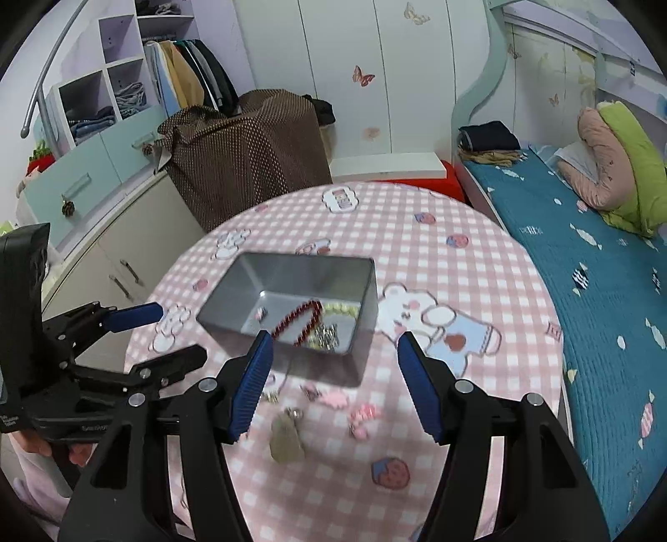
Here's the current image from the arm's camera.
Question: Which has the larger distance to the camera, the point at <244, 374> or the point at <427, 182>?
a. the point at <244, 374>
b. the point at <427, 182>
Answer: b.

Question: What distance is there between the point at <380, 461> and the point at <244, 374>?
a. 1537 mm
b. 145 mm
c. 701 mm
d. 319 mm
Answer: b.

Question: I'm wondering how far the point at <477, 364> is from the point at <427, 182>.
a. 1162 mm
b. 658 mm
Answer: a.

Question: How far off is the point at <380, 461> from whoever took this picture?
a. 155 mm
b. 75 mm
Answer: a.

